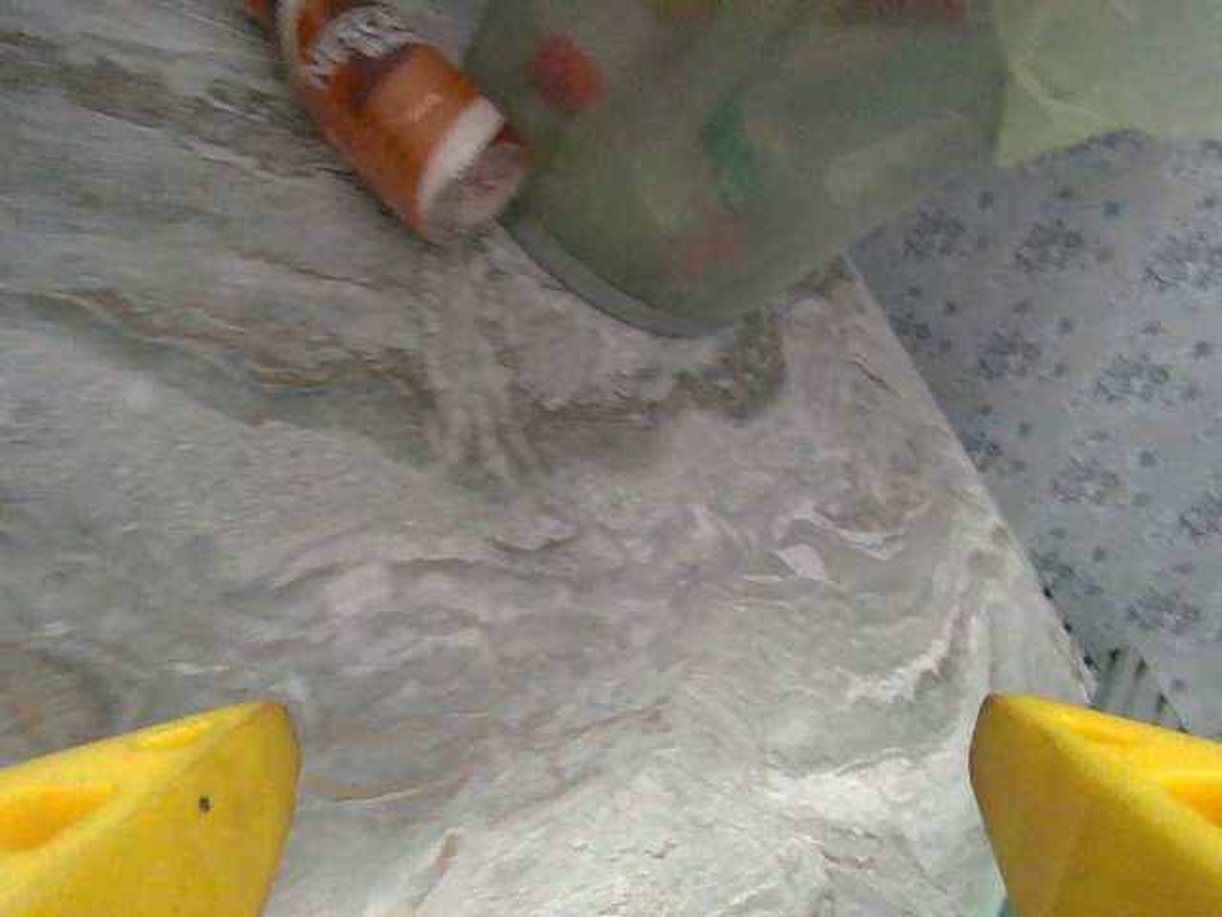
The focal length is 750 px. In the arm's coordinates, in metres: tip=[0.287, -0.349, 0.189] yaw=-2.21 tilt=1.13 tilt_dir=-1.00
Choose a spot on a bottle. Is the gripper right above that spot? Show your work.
Bottle: pixel (392, 106)
Spot straight below the gripper: (275, 841)
Offset right in the image ~ -0.030 m, ignoring height (the point only appears right of the landing spot because of the viewpoint)
Offset up in the image ~ 0.242 m
Image right, in the arm's axes = (cos(yaw), sin(yaw)) = (cos(-2.21), sin(-2.21)) = (-0.597, -0.803)
Image up, in the arm's axes = (-sin(yaw), cos(yaw)) = (0.803, -0.597)
Move = offset right * image right + offset up * image up = -0.030 * (-0.597, -0.803) + 0.242 * (0.803, -0.597) = (0.212, -0.120) m
Target = tip + move = (0.287, -0.349) + (0.212, -0.120) = (0.499, -0.469) m
Length of the move = sqrt(0.212**2 + (-0.120)**2) = 0.244 m
Lined up (within 0.02 m)? 0.244 >= 0.02, so no
